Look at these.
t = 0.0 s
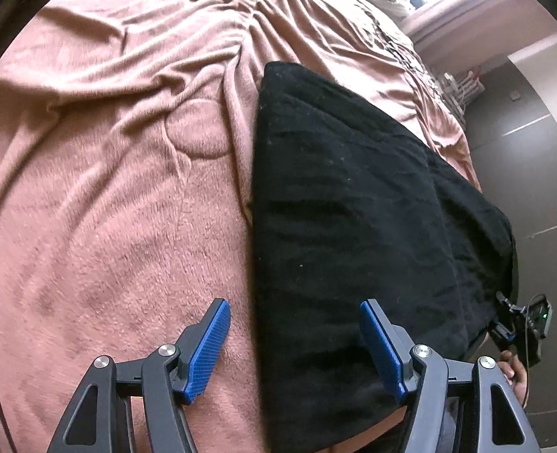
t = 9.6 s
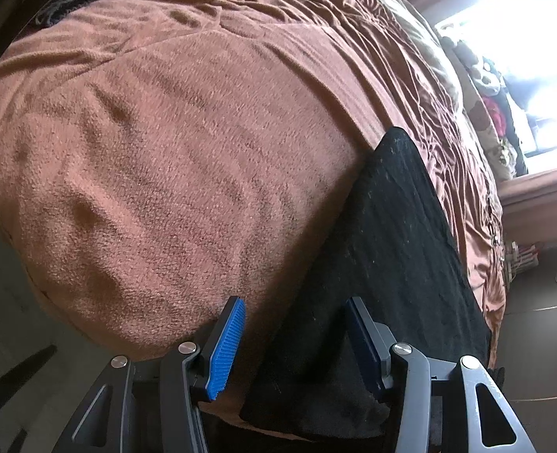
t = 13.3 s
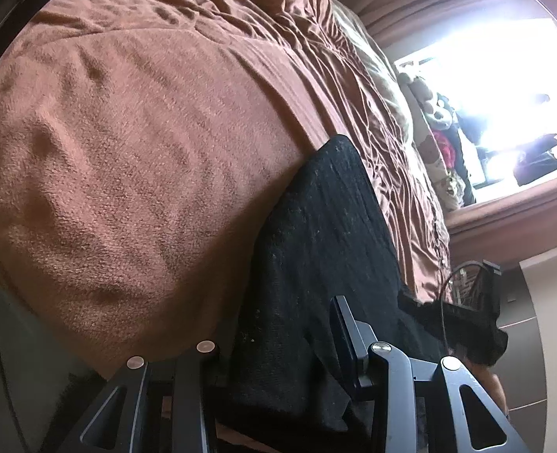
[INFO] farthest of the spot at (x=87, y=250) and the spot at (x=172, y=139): The spot at (x=172, y=139)
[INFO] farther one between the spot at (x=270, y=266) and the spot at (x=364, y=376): The spot at (x=270, y=266)
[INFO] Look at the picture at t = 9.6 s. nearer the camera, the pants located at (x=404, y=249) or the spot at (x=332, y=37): The pants located at (x=404, y=249)
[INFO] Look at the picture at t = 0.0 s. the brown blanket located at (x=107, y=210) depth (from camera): 105 millimeters
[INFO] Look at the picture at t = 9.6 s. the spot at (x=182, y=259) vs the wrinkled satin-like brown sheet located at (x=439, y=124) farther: The wrinkled satin-like brown sheet located at (x=439, y=124)
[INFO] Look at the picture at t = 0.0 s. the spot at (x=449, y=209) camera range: 262 millimeters
